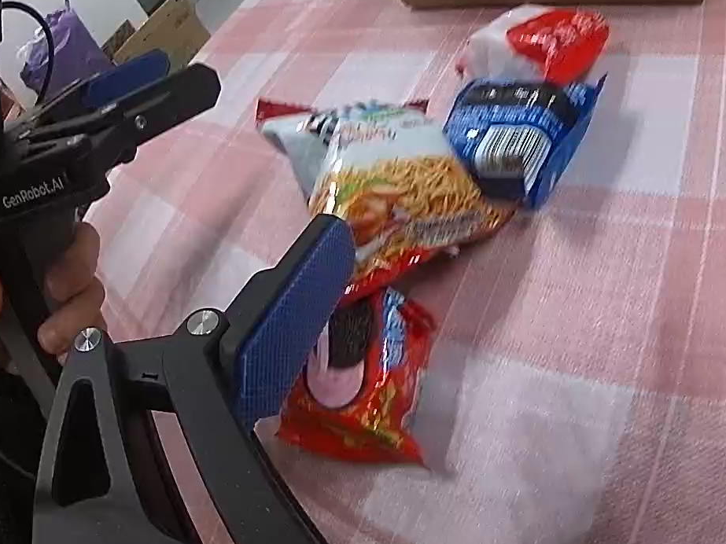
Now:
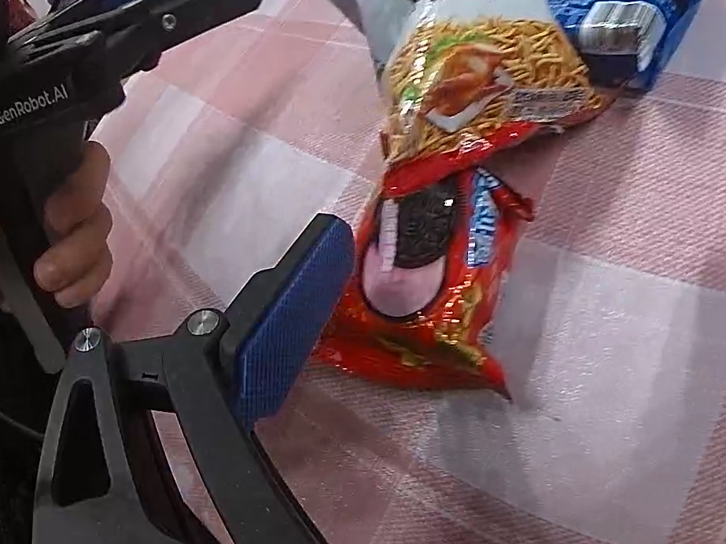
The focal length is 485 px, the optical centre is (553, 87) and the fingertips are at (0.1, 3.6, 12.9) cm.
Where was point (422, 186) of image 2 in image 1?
[343, 306]
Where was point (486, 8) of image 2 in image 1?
[385, 151]
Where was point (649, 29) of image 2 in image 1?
[533, 153]
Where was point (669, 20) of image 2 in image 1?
[555, 140]
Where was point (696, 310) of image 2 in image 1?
[584, 397]
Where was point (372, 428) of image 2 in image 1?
[325, 492]
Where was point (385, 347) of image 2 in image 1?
[327, 430]
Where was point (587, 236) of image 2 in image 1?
[490, 337]
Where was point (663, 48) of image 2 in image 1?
[549, 167]
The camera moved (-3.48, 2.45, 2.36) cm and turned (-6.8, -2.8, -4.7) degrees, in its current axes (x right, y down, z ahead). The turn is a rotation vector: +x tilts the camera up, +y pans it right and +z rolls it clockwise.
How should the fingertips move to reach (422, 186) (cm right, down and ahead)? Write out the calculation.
Same point in image 1: (343, 306)
Lens distortion: too large to triangulate
Depth by eye ≈ 14.0 cm
Right of the camera ≈ -3.9 cm
Down from the camera ≈ 3.0 cm
From the fingertips = (right, down, depth) - fingertips = (-3.9, 3.0, 14.0) - (0.1, 3.6, 12.9) = (-4.0, -0.6, 1.1) cm
If I closed now, would that point be between the fingertips? maybe
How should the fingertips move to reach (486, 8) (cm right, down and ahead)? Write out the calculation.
Same point in image 1: (385, 151)
Lens distortion: too large to triangulate
Depth by eye ≈ 15.9 cm
Right of the camera = (x - centre x) × depth / focal length = (486 - 553) × 15.9 / 485 = -2.2 cm
Down from the camera = (y - centre y) × depth / focal length = (8 - 87) × 15.9 / 485 = -2.6 cm
From the fingertips = (right, down, depth) - fingertips = (-2.2, -2.6, 15.9) - (0.1, 3.6, 12.9) = (-2.3, -6.2, 3.0) cm
If I closed now, would that point be between the fingertips? no
